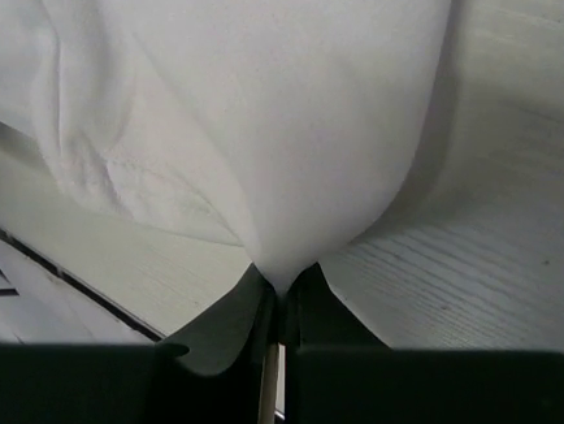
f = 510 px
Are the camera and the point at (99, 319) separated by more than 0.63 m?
Nope.
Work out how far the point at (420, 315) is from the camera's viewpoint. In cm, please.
14.1 cm.
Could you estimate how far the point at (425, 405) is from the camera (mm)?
31 mm.
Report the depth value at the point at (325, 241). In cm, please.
12.6 cm.
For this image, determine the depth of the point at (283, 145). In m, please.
0.121 m.
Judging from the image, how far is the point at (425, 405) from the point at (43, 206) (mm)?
281 mm.
